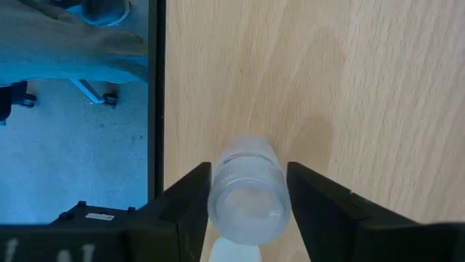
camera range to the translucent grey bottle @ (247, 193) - 3.4 inches
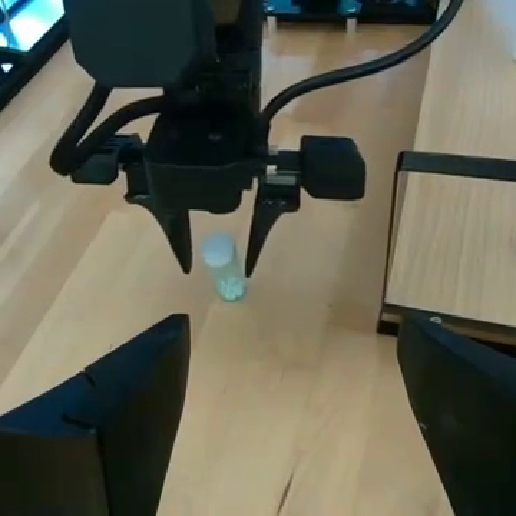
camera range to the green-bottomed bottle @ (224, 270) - 13.5 inches
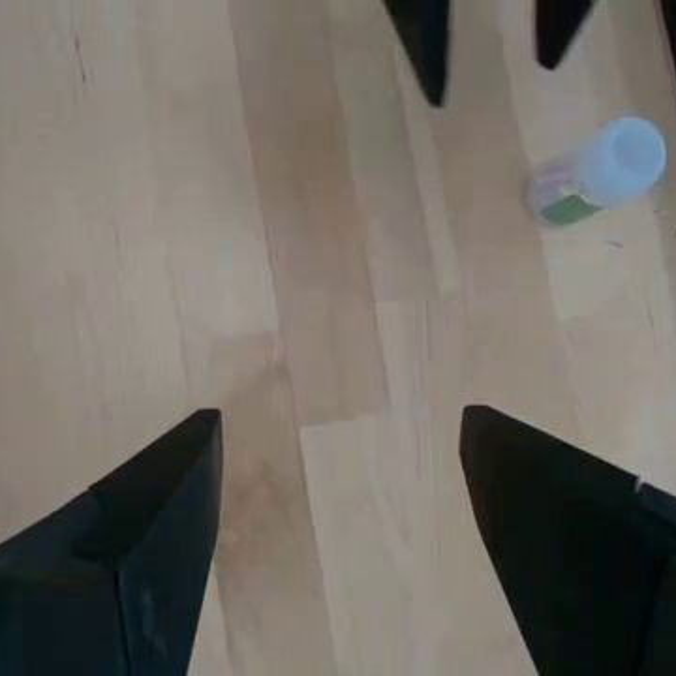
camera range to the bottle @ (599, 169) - 10.4 inches
